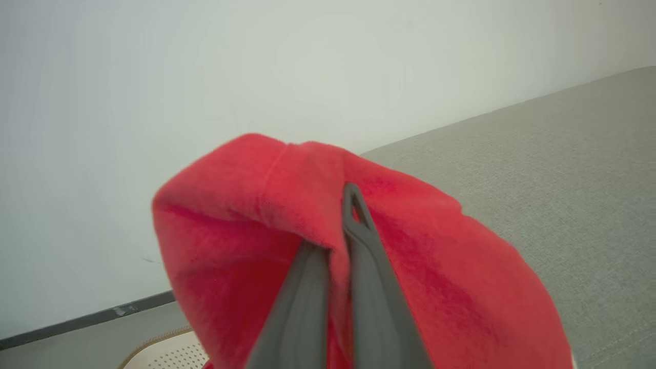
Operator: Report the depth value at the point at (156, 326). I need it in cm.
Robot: approx. 69.2 cm
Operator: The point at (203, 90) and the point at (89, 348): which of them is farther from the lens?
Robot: the point at (89, 348)
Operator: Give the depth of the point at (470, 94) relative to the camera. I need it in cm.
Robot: approx. 62.9 cm
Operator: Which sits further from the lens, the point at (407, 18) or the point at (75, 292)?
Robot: the point at (75, 292)
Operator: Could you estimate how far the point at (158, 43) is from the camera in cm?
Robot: approx. 48.7 cm
